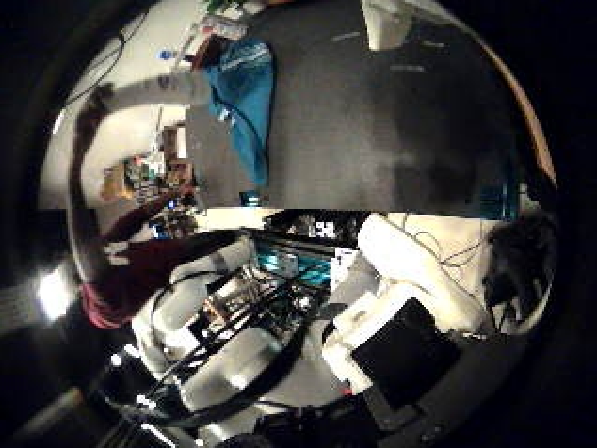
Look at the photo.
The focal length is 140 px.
**Order the surface at (x=354, y=119) and the surface at (x=272, y=249) by distance to the camera: which is closest?**
surface at (x=354, y=119)

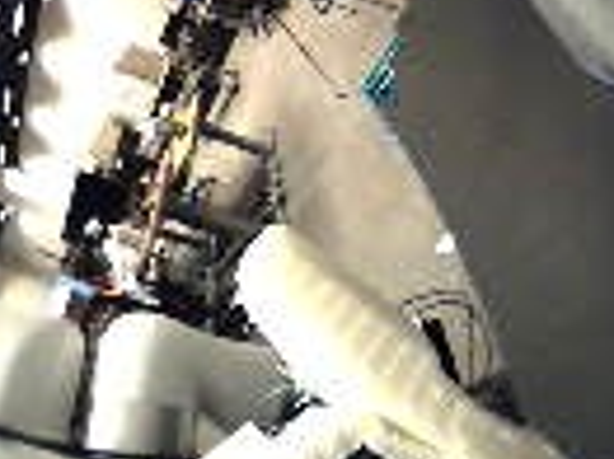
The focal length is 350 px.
**Order the surface at (x=185, y=250) and the surface at (x=297, y=208) by distance to the camera: which is closest?**
surface at (x=297, y=208)

